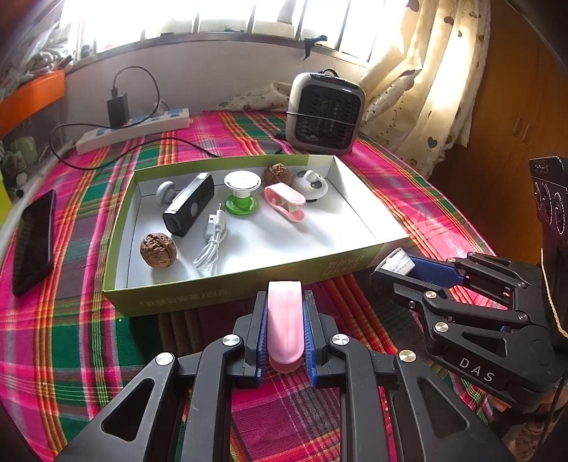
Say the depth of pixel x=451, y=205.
330mm
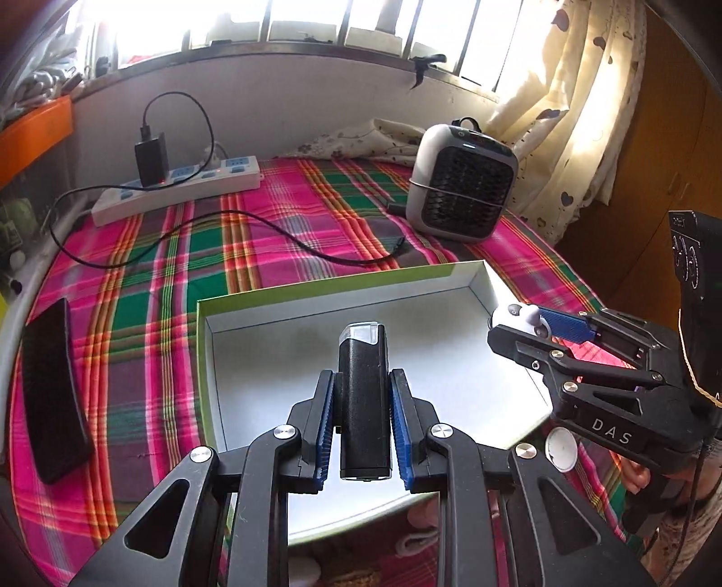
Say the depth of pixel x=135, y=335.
163mm
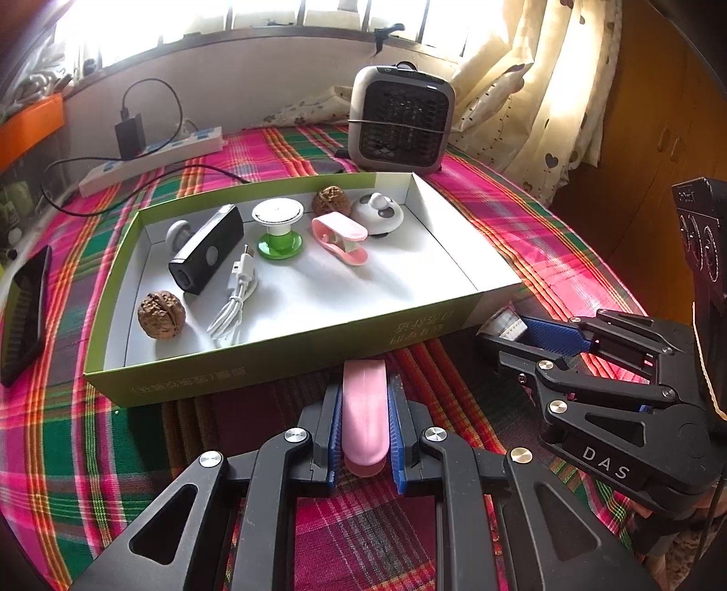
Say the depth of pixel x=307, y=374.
135mm
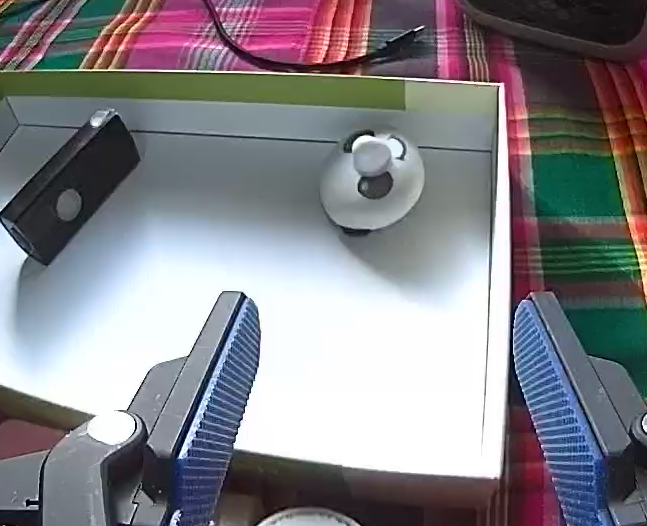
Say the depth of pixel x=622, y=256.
205mm
